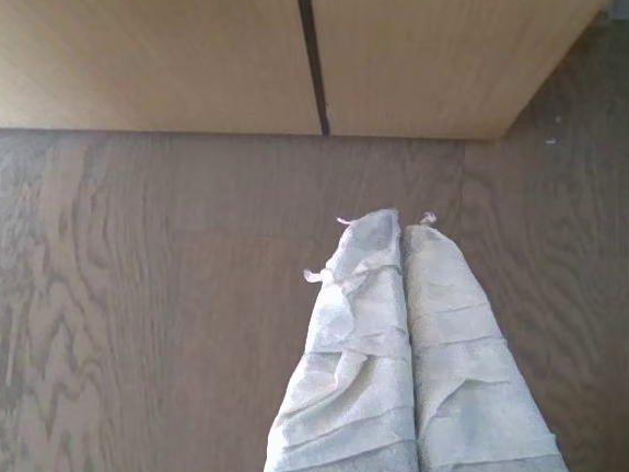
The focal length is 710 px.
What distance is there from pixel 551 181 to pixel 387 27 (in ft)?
1.03

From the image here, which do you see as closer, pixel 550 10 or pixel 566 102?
pixel 550 10

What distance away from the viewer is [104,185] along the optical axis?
688 millimetres

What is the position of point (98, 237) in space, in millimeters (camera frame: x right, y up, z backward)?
(-205, -2, -684)

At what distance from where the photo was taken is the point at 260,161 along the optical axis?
0.69m

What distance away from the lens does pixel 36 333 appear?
0.68 m

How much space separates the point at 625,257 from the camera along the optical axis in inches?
26.16

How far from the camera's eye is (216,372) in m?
0.66

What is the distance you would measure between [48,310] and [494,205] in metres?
0.44

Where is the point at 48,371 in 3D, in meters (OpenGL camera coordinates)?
(-0.251, -0.129, -0.674)

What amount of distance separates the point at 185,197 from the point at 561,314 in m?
0.37

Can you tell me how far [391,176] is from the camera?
2.235ft

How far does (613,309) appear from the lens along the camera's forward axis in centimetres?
65.9

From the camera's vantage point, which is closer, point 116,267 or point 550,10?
point 550,10

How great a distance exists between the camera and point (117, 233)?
26.89 inches

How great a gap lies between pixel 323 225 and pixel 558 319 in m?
0.24

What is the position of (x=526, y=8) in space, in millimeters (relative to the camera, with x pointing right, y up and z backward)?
(118, 126, -397)

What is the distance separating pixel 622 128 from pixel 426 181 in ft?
0.64

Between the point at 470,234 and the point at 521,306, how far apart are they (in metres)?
0.08

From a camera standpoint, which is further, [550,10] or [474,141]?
[474,141]

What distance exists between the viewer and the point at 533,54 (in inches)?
18.13
